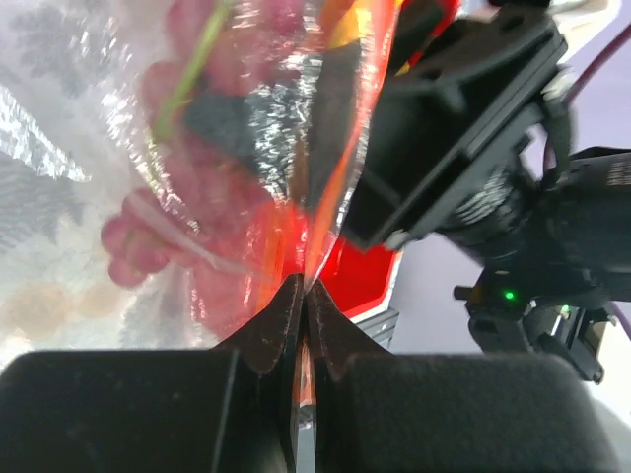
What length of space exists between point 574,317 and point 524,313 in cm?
4.7

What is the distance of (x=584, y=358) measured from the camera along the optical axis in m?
0.230

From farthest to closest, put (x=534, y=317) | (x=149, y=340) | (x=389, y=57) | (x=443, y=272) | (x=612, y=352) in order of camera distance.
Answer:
1. (x=443, y=272)
2. (x=149, y=340)
3. (x=612, y=352)
4. (x=534, y=317)
5. (x=389, y=57)

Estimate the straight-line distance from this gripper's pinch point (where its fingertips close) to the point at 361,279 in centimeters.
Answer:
38.7

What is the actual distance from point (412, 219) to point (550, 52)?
7.3 cm

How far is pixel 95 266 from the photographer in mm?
268

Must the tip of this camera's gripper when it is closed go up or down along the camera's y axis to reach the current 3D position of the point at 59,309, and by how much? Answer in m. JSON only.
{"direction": "down", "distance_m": 0.029}

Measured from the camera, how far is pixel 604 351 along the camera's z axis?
9.44 inches

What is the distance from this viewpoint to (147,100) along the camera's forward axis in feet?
0.858

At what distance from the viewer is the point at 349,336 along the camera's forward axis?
0.087 meters

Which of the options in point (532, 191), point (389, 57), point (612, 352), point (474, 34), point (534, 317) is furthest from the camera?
point (612, 352)

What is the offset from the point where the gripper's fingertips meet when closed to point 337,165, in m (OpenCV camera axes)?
(0.012, -0.044, -0.013)

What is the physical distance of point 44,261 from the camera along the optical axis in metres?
0.241

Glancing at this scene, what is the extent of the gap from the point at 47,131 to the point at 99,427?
0.248 meters

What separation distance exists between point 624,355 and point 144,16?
379mm

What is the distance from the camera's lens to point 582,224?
0.580ft

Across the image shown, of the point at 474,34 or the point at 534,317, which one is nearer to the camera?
the point at 474,34

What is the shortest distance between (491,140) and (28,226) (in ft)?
0.826

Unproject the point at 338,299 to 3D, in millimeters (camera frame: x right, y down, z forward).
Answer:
(37, 72, 470)

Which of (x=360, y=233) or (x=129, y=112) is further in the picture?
(x=129, y=112)

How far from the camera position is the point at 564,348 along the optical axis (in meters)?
0.220

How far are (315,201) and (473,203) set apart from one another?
0.271ft

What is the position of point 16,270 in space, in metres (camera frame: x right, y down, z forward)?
(-0.175, 0.018, 0.230)

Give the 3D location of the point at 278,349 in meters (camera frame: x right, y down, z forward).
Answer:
(-0.006, 0.022, 0.078)

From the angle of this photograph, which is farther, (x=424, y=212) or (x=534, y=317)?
(x=534, y=317)

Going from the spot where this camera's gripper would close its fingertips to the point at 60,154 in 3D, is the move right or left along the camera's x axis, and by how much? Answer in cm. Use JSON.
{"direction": "left", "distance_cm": 14.8}

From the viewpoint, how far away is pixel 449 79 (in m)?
0.127
